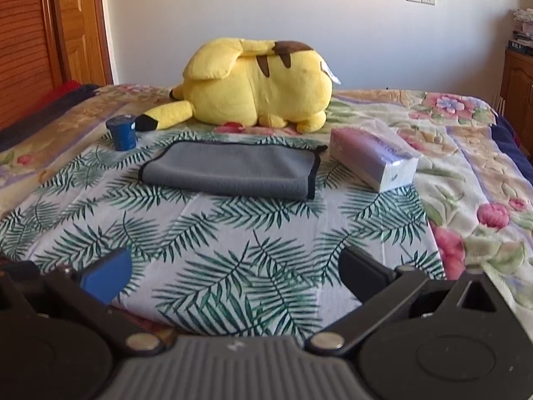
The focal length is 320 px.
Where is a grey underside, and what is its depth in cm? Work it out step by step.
Location: (236, 170)
Endpoints: (147, 163), (310, 174)
Size in the image = √((310 − 147)² + (174 − 163)²) = 163 px
Physical size ≈ 27.9 cm
Depth = focal length × physical size / size in the image = 320 × 27.9 / 163 = 54.8 cm
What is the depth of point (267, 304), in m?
0.301
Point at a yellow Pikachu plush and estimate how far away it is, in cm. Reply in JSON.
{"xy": [271, 84], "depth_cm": 73.6}
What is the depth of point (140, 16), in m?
1.749
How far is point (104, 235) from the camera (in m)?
0.411
